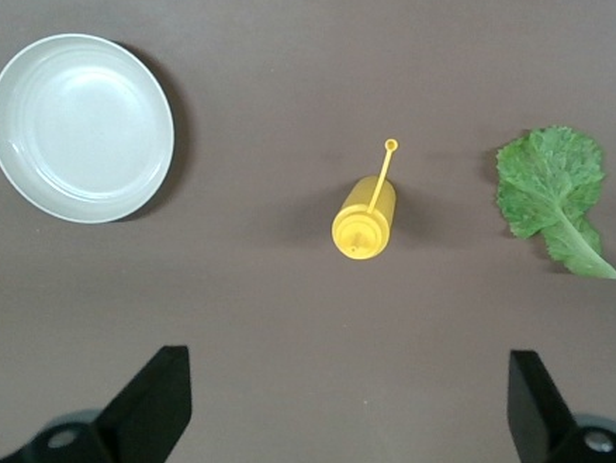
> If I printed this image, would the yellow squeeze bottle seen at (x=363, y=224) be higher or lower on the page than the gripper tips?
higher
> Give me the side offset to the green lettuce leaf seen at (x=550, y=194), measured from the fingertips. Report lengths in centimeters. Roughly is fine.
18 centimeters to the right
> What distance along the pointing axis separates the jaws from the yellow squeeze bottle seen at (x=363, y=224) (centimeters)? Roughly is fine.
27 centimeters
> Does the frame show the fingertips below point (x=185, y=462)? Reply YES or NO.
NO
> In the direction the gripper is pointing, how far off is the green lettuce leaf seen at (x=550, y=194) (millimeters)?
389 millimeters
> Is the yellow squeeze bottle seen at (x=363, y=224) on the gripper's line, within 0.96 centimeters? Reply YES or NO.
NO
